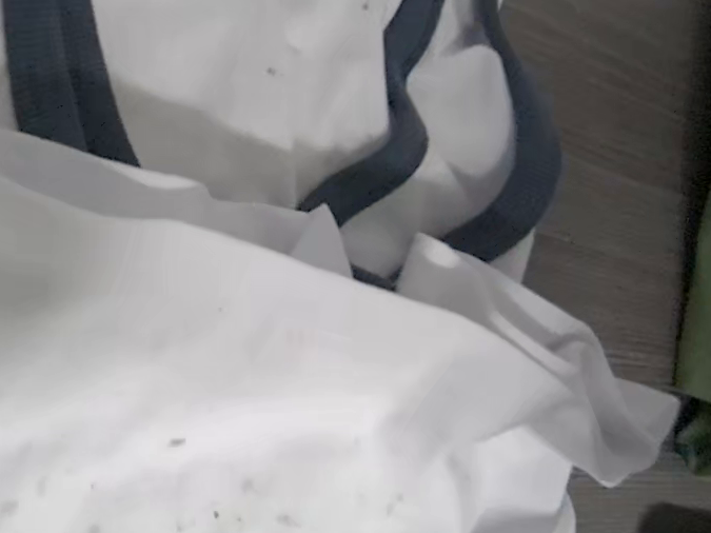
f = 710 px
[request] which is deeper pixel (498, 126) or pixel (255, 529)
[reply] Pixel (498, 126)
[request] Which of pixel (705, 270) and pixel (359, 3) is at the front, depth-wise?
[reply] Pixel (359, 3)
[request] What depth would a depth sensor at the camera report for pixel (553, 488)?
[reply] 9.9 in
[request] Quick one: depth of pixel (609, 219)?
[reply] 13.5 in
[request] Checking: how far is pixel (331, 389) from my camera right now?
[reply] 7.0 in
